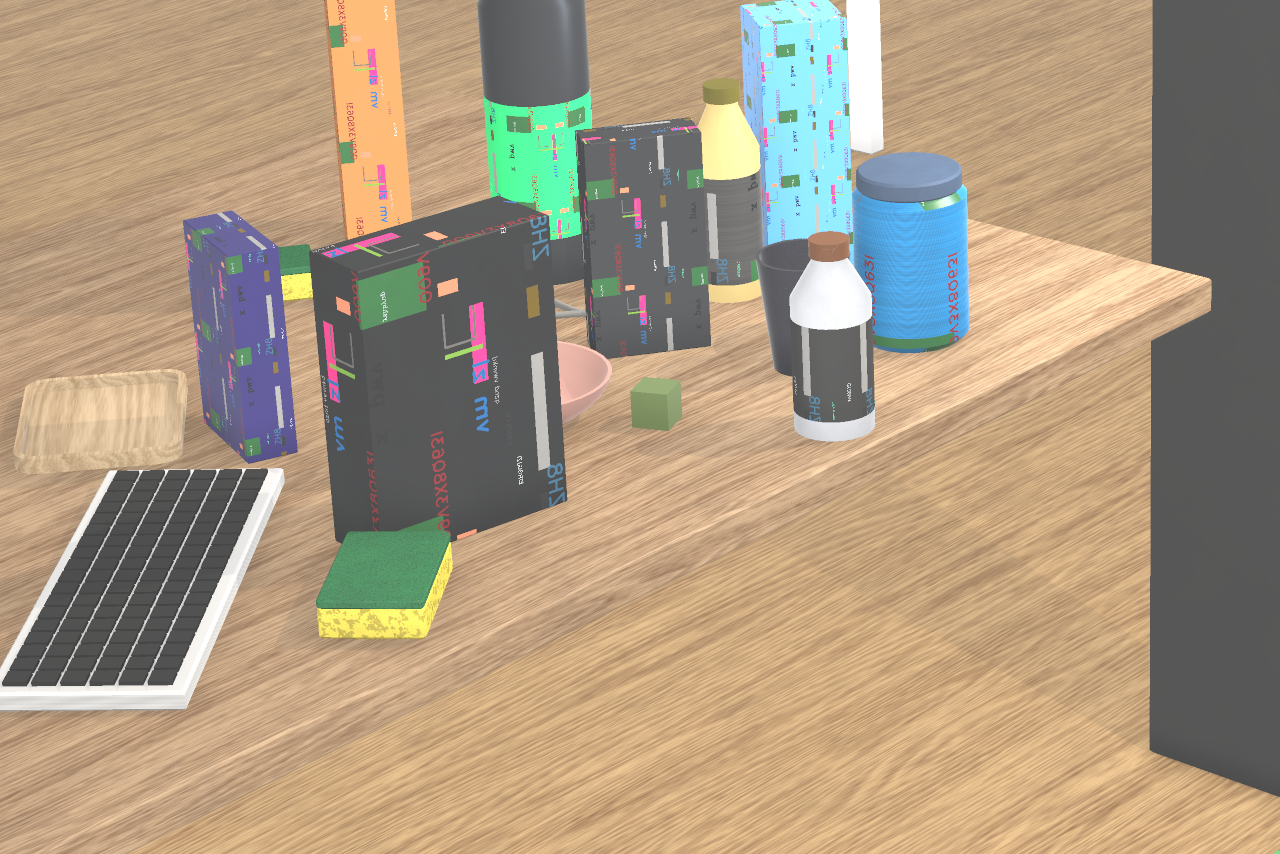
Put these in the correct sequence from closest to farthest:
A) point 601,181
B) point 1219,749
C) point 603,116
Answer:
point 601,181 → point 1219,749 → point 603,116

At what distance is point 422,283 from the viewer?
2417 millimetres

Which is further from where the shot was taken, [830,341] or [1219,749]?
[1219,749]

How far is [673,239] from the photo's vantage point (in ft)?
9.107

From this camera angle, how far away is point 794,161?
2.912 meters

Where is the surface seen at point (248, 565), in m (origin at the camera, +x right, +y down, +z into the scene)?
(-0.271, 0.096, 2.479)

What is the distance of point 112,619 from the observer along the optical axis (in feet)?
7.775

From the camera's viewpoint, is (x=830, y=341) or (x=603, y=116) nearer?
(x=830, y=341)

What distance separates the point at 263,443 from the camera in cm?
264.4

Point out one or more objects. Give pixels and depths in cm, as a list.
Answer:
- box [240,336]: 260.7 cm

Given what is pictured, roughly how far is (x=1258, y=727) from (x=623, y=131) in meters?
1.543

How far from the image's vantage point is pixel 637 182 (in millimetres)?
2752

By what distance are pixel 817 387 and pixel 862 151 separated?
11.856 feet

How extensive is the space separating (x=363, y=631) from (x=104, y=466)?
378 millimetres

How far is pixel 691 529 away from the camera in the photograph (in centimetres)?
249.6

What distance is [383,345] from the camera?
2411 mm

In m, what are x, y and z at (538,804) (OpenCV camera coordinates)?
(-0.116, 0.432, 4.096)

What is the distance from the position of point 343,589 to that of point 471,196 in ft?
2.866
